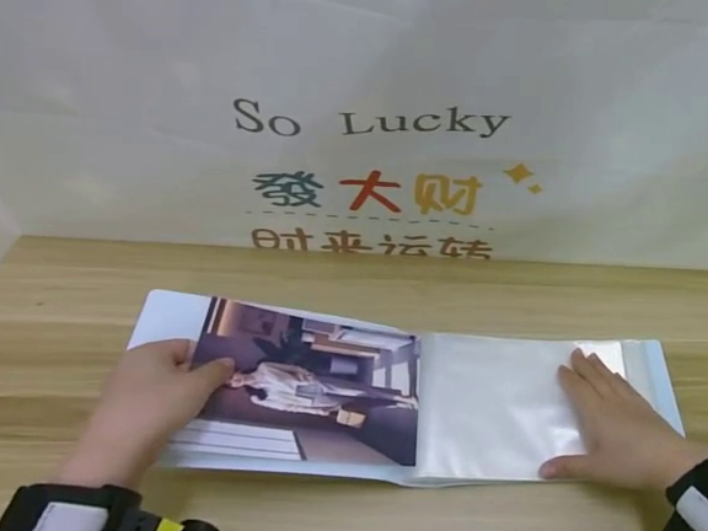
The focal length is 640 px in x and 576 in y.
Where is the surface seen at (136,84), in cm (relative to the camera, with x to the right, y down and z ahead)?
(-15.4, -15.0, 51.9)

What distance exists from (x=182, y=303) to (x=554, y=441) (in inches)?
12.73

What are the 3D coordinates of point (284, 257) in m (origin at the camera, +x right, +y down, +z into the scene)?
(-0.068, -0.010, 0.715)

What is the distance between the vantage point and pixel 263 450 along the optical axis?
1.655 ft

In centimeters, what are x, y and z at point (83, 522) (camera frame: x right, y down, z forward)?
(-13.2, 14.6, 39.3)

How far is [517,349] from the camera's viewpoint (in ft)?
1.90

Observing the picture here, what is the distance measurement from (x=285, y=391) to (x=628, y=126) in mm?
357

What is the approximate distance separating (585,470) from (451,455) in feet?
0.35

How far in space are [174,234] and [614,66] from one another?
0.48 meters

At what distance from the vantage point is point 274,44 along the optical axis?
1.490ft

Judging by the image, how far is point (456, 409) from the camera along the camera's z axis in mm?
546

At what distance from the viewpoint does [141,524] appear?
0.41 metres

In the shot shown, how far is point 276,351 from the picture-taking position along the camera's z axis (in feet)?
1.81

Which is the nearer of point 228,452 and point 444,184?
point 228,452

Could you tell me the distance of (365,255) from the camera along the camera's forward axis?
2.311 ft

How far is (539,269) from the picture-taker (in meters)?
0.67

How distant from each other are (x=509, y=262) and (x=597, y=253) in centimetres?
9.6

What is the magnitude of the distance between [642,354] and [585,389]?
3.68 inches

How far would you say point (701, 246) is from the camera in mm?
602

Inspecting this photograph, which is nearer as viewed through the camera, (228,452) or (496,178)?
(228,452)
